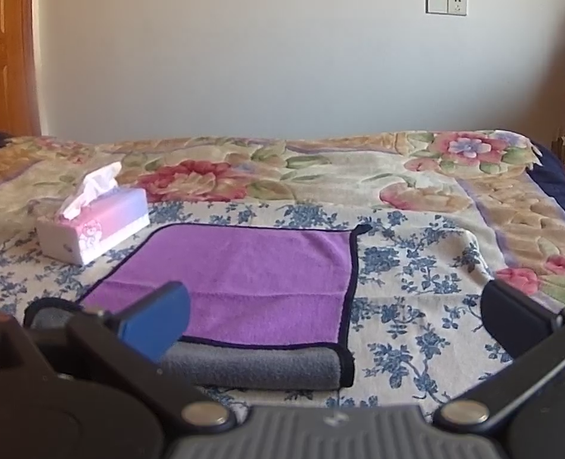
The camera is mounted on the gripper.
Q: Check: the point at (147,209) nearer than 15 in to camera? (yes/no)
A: No
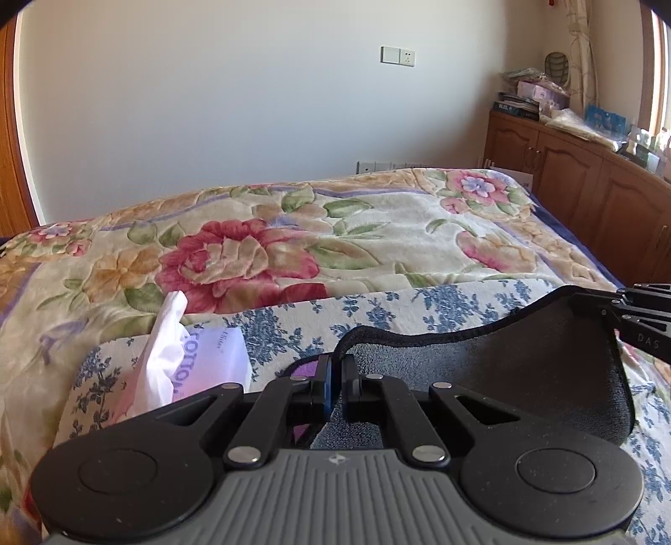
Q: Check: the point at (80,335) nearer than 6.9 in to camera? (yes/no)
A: No
